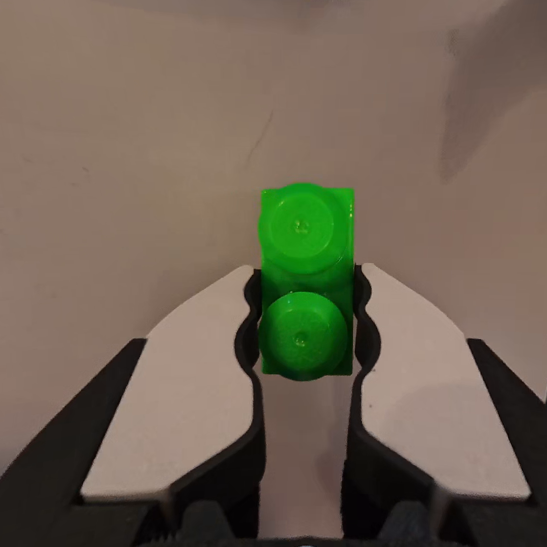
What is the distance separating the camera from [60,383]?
26.8 centimetres

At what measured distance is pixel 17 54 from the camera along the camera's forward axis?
0.29m

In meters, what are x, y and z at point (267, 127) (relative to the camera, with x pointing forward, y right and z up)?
(0.262, -0.001, 0.093)

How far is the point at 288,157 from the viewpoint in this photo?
0.848 ft

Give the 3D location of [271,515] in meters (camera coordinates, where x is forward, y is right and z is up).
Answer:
(0.240, 0.000, -0.153)

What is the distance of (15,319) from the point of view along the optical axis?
0.28 meters

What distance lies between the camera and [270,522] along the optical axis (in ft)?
0.79

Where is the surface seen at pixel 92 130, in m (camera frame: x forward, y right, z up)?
(0.280, -0.116, 0.093)

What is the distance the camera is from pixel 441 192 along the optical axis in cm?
24.2

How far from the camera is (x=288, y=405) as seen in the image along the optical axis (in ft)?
0.80

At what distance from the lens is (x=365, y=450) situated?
6.6 centimetres

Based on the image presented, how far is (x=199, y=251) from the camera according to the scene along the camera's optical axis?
262 millimetres

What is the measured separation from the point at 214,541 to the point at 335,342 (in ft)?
0.22
